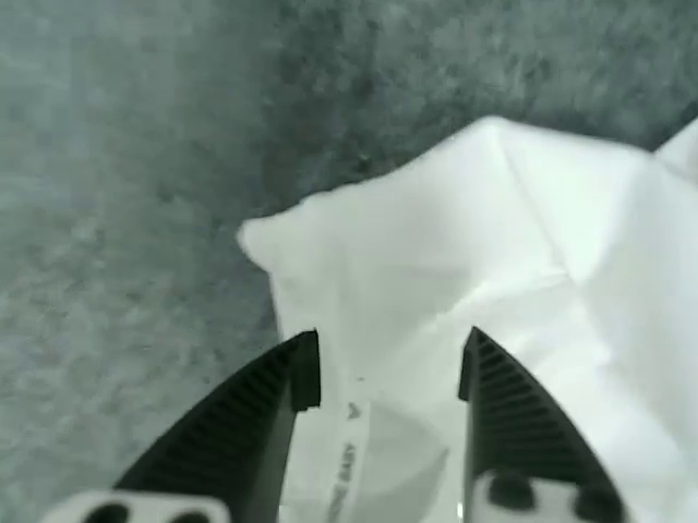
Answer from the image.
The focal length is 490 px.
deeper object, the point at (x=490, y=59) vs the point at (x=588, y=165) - the point at (x=490, y=59)
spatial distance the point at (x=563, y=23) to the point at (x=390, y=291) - 9.4cm
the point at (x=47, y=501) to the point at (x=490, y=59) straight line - 21.1cm
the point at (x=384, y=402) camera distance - 14.8cm
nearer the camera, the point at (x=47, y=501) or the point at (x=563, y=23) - the point at (x=563, y=23)
